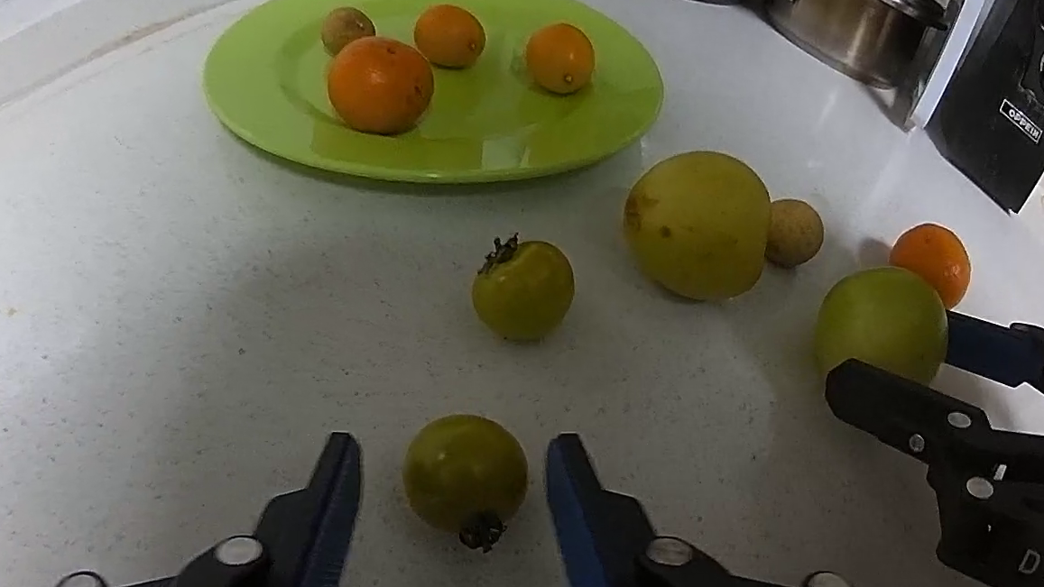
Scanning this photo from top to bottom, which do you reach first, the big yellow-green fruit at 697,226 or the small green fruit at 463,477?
the big yellow-green fruit
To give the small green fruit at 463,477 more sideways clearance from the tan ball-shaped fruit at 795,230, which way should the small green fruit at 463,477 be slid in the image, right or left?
left
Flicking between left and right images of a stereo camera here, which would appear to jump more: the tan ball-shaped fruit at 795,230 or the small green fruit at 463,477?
the small green fruit
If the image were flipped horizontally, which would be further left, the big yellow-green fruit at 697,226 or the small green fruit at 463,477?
the big yellow-green fruit
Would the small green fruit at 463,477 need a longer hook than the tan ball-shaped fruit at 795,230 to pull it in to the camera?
no
